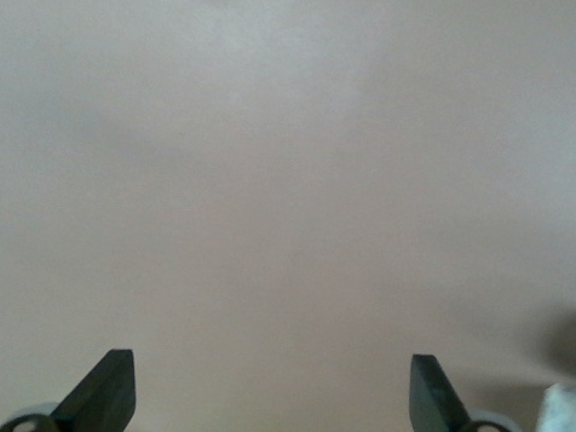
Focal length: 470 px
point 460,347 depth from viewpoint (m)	0.56
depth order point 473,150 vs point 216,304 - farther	point 216,304
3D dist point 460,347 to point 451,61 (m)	0.34
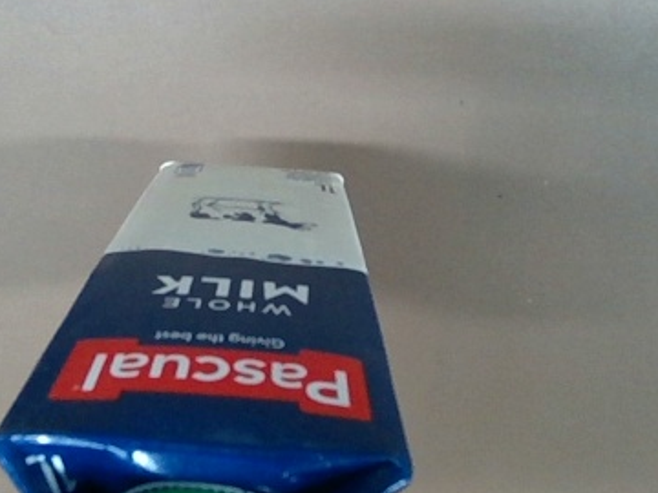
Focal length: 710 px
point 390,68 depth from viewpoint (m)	0.38
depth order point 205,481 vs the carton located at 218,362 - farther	carton located at 218,362
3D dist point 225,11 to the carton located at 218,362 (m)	0.27
